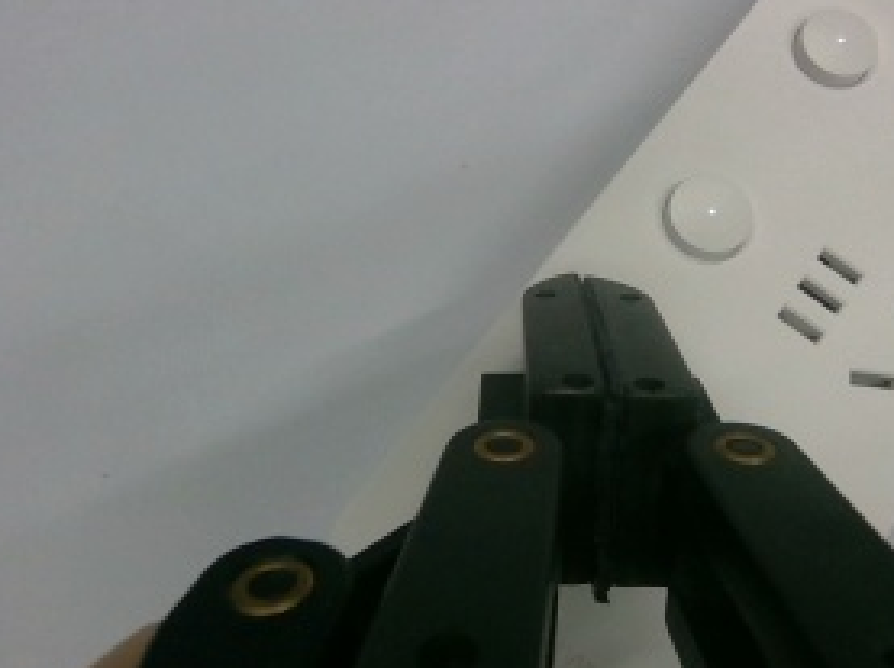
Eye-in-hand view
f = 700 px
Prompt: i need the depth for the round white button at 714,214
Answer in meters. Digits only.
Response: 0.121

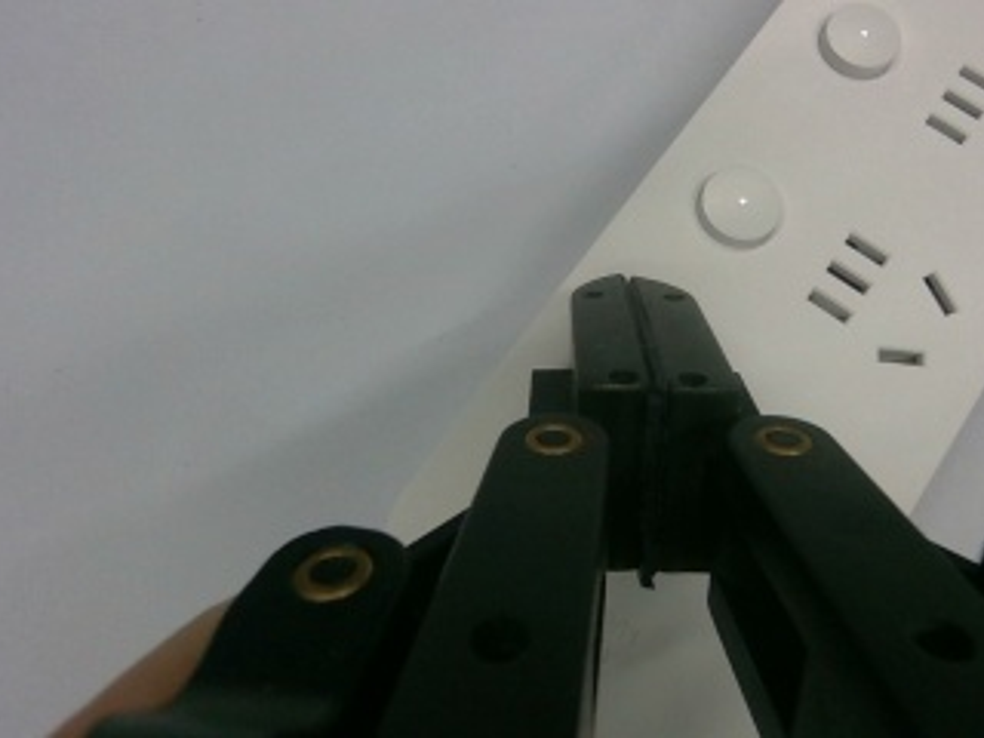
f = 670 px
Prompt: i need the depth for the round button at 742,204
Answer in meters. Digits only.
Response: 0.121

